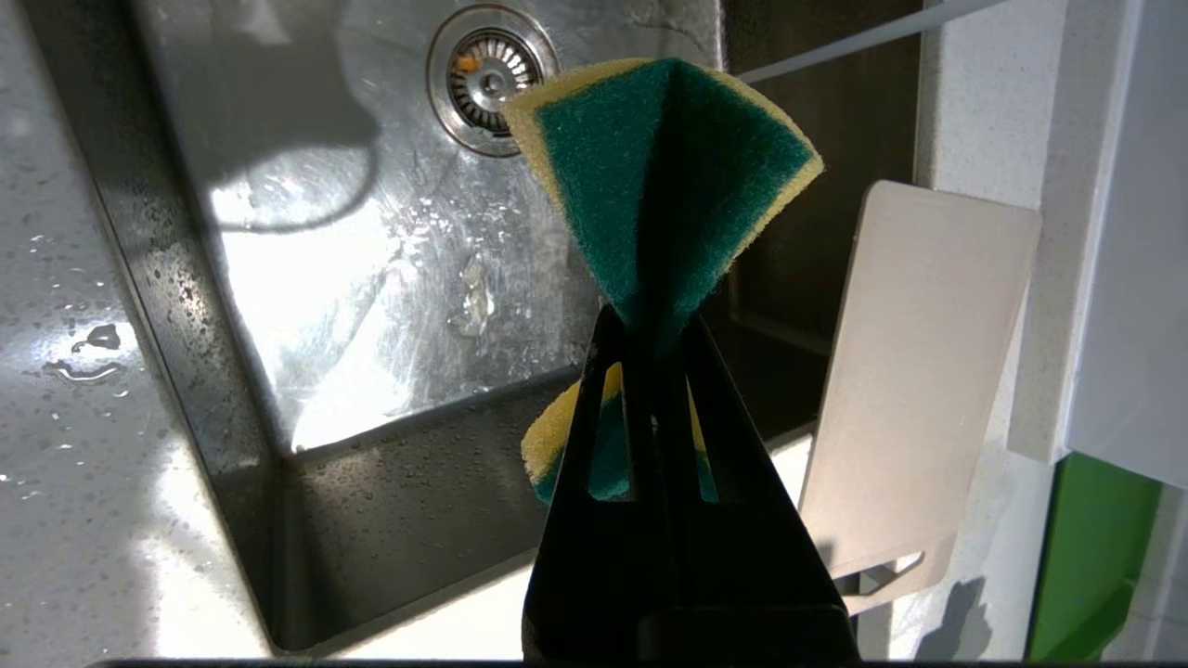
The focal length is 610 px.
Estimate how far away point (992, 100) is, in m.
0.468
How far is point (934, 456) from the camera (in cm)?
54.8
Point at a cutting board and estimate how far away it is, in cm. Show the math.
Location: (915, 371)
Edge pixels: (861, 613), (957, 195)
Span in the image = sqrt((957 - 861)**2 + (613 - 195)**2) = 429 px
Real span ~ 37.0 cm
Depth = focal length * real span / span in the image = 610 * 37.0 / 429 = 52.6 cm
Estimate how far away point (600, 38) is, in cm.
53.6
